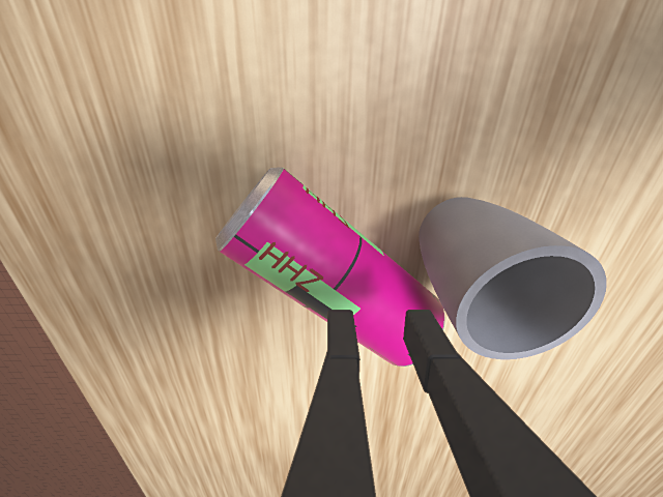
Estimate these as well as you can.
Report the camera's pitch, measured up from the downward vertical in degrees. about 29°
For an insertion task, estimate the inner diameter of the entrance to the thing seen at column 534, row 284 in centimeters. about 5.2 cm
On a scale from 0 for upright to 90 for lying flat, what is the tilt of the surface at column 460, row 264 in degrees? about 1°
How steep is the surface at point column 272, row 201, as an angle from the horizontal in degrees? about 43°
